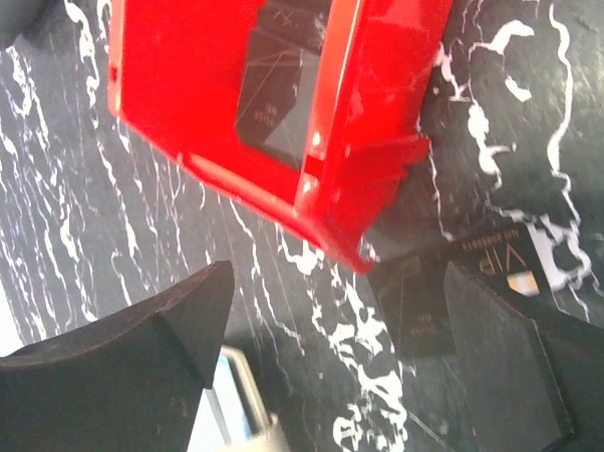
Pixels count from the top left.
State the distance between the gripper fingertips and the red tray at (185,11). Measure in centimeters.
13.4 cm
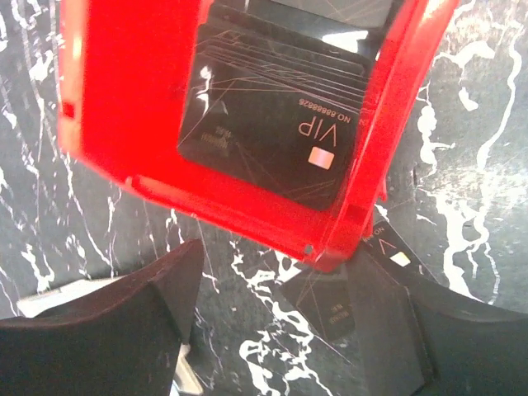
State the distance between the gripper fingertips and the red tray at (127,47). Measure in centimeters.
9.9 cm
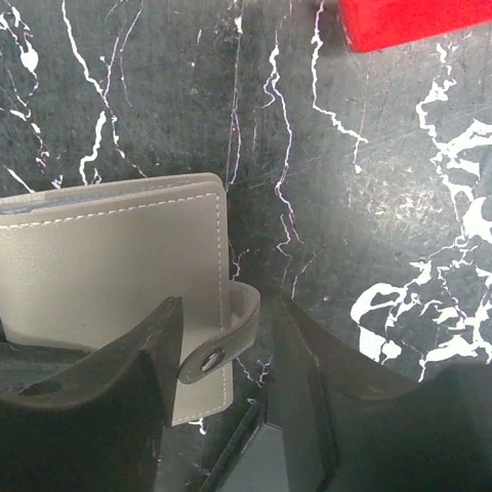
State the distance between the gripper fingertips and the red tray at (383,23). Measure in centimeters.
9.3 cm
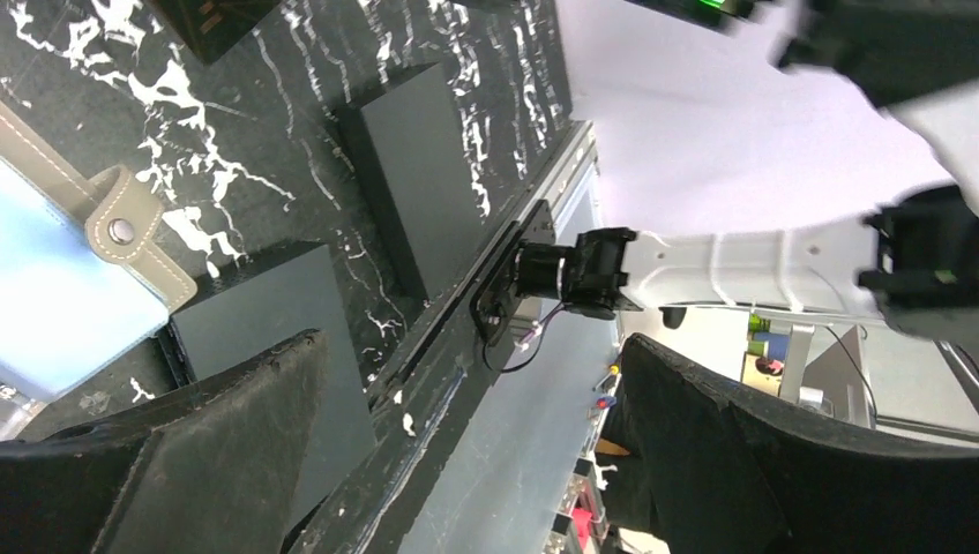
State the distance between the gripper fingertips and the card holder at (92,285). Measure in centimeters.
15.8 cm
